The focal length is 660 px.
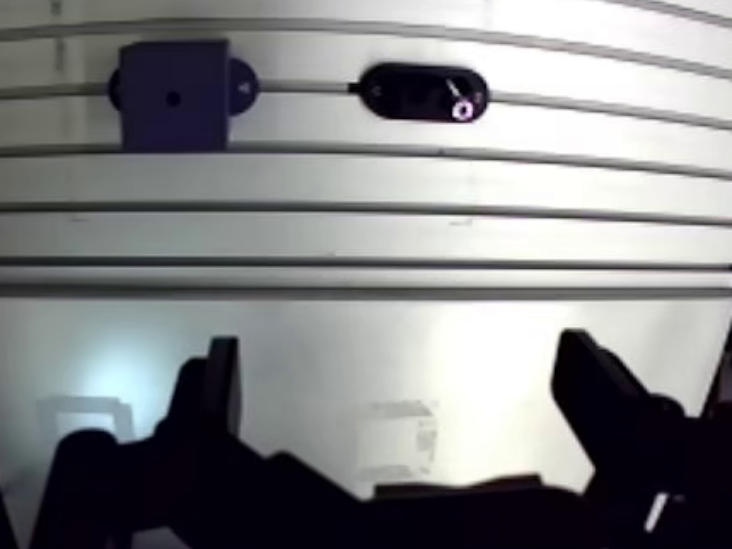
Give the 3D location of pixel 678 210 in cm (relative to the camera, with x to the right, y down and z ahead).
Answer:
(31.2, -6.2, 59.6)

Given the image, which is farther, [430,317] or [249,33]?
[430,317]

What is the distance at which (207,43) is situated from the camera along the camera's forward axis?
41.5cm

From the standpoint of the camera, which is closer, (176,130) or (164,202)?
(176,130)

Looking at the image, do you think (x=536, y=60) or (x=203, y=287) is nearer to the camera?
(x=536, y=60)

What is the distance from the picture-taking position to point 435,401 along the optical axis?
627 millimetres

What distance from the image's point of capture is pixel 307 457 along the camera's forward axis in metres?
0.63

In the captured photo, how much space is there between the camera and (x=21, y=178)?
0.49 metres

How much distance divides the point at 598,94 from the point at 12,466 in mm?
676

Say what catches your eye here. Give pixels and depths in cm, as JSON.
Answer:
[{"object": "block", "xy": [173, 94], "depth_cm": 42.4}, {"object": "smooth plate", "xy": [333, 357], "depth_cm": 59.1}, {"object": "holder", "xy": [422, 91], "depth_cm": 50.4}]

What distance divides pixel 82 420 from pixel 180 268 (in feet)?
0.61

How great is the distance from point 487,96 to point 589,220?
161mm

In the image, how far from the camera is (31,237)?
51.5cm

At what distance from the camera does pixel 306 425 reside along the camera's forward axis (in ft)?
2.02

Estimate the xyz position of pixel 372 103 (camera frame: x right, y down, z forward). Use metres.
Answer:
(0.007, -0.135, 0.506)

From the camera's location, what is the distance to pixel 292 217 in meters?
0.54

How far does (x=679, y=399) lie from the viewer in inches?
26.52

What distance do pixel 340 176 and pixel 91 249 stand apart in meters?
0.22
